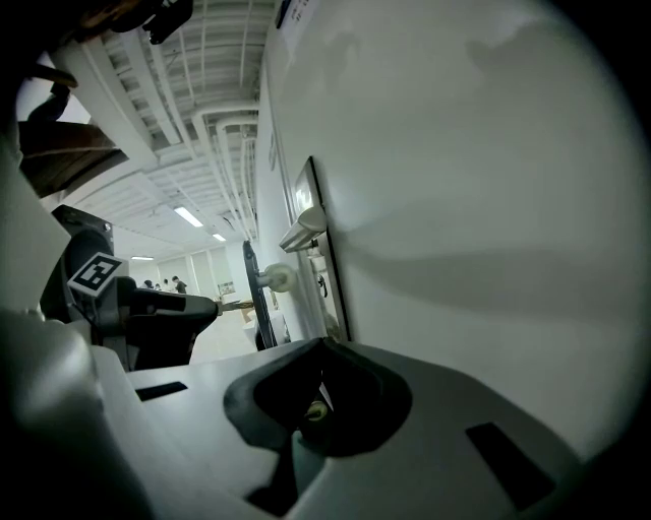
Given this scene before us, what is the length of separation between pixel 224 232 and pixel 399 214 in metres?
4.895

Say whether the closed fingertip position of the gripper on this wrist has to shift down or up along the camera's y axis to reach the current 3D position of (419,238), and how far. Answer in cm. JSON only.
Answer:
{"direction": "up", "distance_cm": 7.1}

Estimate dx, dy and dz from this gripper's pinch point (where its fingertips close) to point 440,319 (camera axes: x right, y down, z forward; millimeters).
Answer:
(90, -13, -15)

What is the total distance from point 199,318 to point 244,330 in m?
2.331

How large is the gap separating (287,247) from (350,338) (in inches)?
6.88

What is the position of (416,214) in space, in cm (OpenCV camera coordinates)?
(6.3, -3.4, 9.5)

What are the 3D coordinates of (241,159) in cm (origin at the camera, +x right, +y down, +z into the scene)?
(-89.9, -112.3, 135.2)

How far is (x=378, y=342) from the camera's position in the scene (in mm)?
167

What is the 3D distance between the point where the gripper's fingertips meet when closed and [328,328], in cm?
19.1

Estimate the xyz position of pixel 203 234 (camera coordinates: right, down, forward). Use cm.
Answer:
(-327.4, -80.7, 349.5)

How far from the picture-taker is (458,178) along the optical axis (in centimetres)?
6.3

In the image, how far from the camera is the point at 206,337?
9.468ft

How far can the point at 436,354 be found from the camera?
3.79 inches

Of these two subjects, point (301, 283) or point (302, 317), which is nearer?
point (301, 283)

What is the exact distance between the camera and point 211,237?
150.69 inches

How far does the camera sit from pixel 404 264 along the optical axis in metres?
0.115

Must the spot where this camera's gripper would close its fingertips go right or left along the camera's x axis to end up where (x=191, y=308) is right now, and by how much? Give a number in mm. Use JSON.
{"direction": "left", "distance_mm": 149}

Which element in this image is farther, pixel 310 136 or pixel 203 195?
pixel 203 195

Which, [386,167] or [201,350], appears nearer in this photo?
[386,167]

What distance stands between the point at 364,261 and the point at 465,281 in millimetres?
99

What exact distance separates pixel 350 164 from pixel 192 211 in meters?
3.444

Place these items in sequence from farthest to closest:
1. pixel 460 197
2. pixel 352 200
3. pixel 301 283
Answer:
1. pixel 301 283
2. pixel 352 200
3. pixel 460 197

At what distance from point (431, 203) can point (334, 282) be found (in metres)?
0.168

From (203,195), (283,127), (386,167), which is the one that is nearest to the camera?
(386,167)

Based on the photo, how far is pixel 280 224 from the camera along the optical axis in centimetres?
70.3

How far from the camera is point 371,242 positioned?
14.4 cm

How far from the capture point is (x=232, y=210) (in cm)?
255.1
